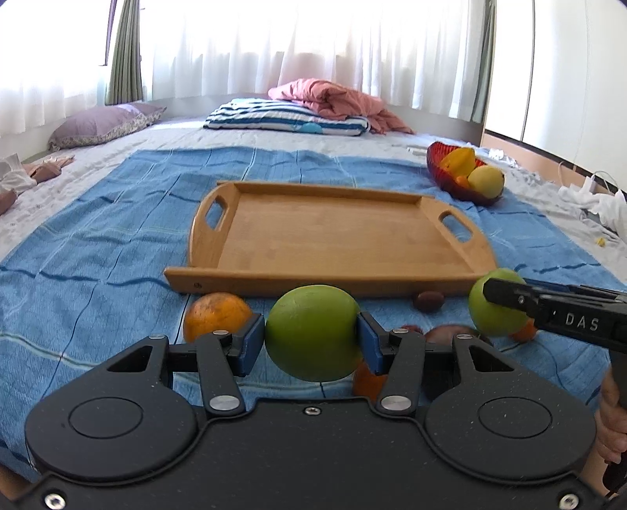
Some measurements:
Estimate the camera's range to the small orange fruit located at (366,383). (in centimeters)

about 16cm

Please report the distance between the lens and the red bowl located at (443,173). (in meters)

about 0.59m

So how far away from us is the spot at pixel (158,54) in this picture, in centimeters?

about 129cm

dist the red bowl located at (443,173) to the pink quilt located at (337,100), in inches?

about 29in

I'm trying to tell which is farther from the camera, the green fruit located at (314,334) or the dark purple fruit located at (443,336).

the dark purple fruit

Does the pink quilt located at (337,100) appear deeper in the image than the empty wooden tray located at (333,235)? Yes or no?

yes

